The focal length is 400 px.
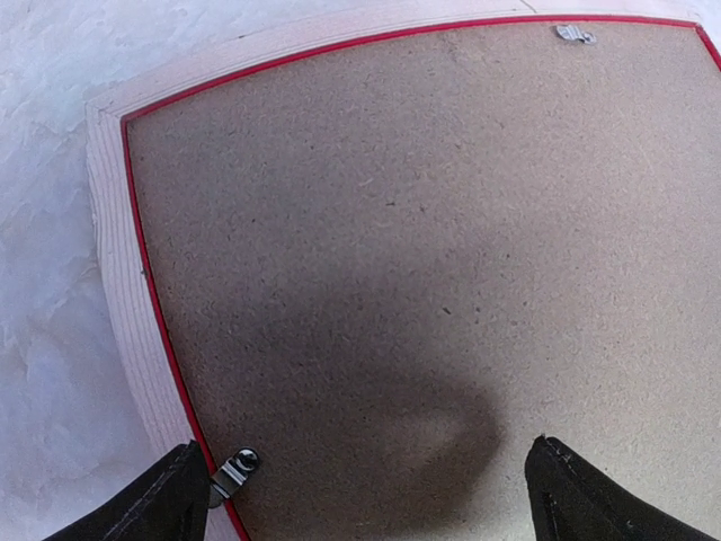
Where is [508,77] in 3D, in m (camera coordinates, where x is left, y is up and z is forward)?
(-0.056, 0.073, 0.131)

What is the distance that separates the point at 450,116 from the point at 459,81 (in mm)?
16

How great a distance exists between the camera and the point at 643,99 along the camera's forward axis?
0.448 ft

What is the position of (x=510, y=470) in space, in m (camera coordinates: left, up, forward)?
(-0.047, -0.063, 0.110)

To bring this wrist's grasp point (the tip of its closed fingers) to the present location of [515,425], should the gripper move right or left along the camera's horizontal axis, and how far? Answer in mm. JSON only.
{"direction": "right", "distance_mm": 47}

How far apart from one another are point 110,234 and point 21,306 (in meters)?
0.07

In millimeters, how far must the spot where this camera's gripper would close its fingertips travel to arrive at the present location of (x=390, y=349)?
35

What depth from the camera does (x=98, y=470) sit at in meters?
0.11

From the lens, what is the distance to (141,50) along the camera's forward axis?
136 mm

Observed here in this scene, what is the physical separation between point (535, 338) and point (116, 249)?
0.13 metres

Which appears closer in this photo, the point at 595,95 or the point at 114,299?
the point at 114,299

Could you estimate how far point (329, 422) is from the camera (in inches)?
4.33

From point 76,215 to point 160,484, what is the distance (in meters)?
0.11

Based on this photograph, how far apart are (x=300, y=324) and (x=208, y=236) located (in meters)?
0.04

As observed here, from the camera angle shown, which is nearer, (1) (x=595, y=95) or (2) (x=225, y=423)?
(2) (x=225, y=423)

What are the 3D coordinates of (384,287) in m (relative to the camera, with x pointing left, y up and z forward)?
(-0.007, -0.005, 0.117)

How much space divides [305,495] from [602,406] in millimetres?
102

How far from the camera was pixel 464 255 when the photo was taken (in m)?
0.12

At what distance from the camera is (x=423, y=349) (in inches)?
4.50

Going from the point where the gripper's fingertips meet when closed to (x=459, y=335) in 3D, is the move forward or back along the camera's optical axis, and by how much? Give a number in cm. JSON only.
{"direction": "forward", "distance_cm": 2.1}

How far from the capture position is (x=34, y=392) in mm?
113

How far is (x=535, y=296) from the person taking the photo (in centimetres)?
11.9

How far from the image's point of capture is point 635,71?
13.9cm

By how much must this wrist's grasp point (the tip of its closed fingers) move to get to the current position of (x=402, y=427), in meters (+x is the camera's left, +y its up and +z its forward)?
(-0.011, 0.005, 0.016)
